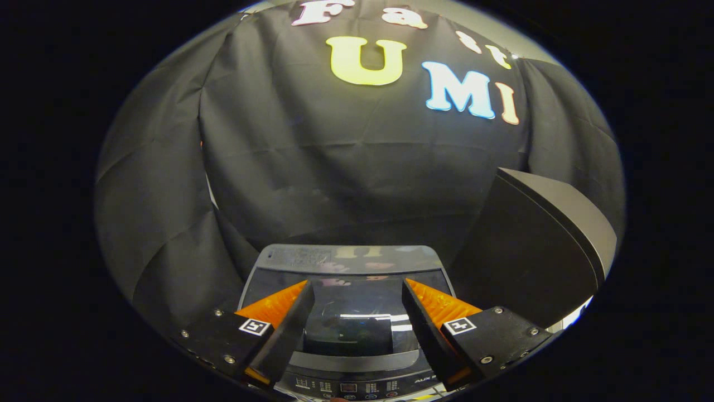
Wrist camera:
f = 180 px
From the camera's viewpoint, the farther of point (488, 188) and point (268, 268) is point (488, 188).
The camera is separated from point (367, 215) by 787mm.
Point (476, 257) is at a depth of 303mm.
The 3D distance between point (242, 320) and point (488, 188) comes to 1073mm.
